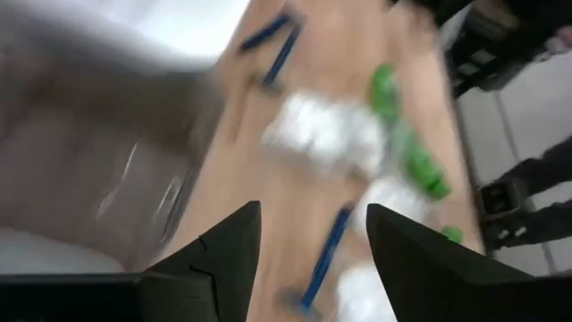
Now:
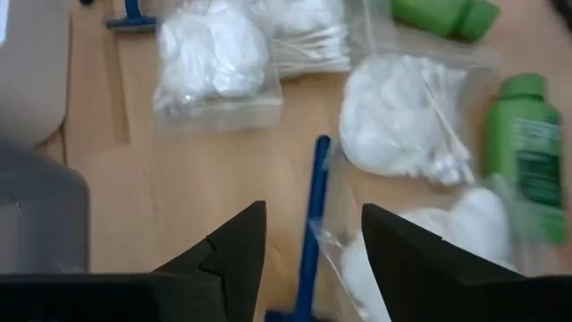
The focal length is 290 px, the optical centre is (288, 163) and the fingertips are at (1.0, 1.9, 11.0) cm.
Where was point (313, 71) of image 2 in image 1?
[356, 173]
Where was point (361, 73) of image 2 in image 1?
[381, 187]
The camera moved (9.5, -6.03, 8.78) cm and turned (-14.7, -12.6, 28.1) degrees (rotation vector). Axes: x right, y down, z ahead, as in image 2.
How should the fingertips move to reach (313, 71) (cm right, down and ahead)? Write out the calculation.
Match in image 1: (356, 173)
Lens distortion: small
With the camera's turn undone = (356, 173) rotated by (14.7, 12.6, -28.1) degrees = (407, 43)
Parallax in x = 407 - 313 = 94 px
Pixels from centre = 407 - 288 = 119 px
Depth = (focal length * move right - pixels from centre * move ahead) / parallax = (290 * 9.5 - 119 * 8.78) / 94 = (2755 - 1044.82) / 94 = 1710.18 / 94 = 18.2 cm
Right of the camera = (x - centre x) * depth / focal length = (313 - 288) * 18.2 / 290 = 1.6 cm
Down from the camera = (y - centre y) * depth / focal length = (71 - 163) * 18.2 / 290 = -5.8 cm
Offset = (right, down, depth) - fingertips = (1.6, -5.8, 18.2) - (1.0, 1.9, 11.0) = (0.6, -7.7, 7.2) cm
Is that point where the fingertips would close? no
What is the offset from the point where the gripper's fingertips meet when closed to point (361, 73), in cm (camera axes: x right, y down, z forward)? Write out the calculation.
Match in image 1: (381, 187)
Lens distortion: small
With the camera's turn undone = (381, 187) rotated by (14.7, 12.6, -28.1) degrees = (441, 43)
Parallax in x = 441 - 361 = 80 px
Pixels from centre = 441 - 288 = 153 px
Depth = (focal length * move right - pixels from centre * move ahead) / parallax = (290 * 9.5 - 153 * 8.78) / 80 = (2755 - 1343.34) / 80 = 1411.66 / 80 = 17.6 cm
Right of the camera = (x - centre x) * depth / focal length = (361 - 288) * 17.6 / 290 = 4.4 cm
Down from the camera = (y - centre y) * depth / focal length = (73 - 163) * 17.6 / 290 = -5.5 cm
Offset = (right, down, depth) - fingertips = (4.4, -5.5, 17.6) - (1.0, 1.9, 11.0) = (3.4, -7.4, 6.6) cm
Is that point where the fingertips would close? no
